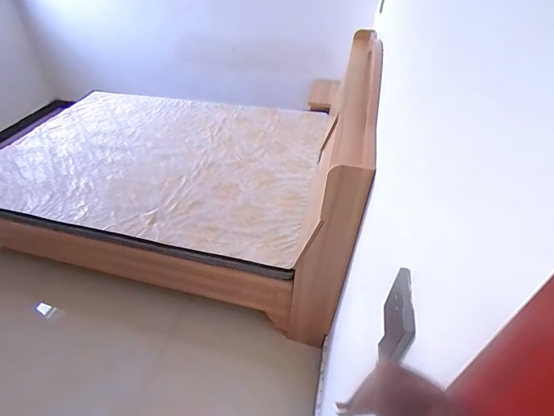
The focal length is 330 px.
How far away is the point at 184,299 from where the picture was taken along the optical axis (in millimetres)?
1660

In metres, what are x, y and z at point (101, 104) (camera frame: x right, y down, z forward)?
(-1.284, -0.755, 2.309)

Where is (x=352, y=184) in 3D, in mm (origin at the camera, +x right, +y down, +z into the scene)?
(205, -65, 940)

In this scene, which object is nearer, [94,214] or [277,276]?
[277,276]

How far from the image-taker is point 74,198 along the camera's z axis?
5.369ft

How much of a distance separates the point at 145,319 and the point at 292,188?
3.468ft

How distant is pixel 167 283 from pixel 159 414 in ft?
2.178

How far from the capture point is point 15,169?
1.773 metres

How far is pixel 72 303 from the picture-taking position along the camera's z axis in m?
1.754

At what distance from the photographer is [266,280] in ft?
4.496

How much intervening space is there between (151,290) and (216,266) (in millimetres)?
514

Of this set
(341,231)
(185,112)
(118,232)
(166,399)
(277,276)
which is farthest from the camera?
(185,112)

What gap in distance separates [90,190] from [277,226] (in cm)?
101.2

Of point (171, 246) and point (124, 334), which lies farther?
point (124, 334)

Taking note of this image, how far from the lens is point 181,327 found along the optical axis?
1.691 metres

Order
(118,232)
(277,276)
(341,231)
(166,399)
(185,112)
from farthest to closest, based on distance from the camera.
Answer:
1. (185,112)
2. (166,399)
3. (118,232)
4. (277,276)
5. (341,231)

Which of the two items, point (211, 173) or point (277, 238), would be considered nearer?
point (277, 238)

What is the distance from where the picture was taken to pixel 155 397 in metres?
1.655

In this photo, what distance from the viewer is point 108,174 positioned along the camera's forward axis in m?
1.771

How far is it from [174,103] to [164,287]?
1.447 meters

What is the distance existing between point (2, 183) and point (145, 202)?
926 mm

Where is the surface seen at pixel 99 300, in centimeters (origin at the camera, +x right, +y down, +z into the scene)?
(-98.0, 51.4, 174.1)

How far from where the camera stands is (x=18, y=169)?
69.82 inches
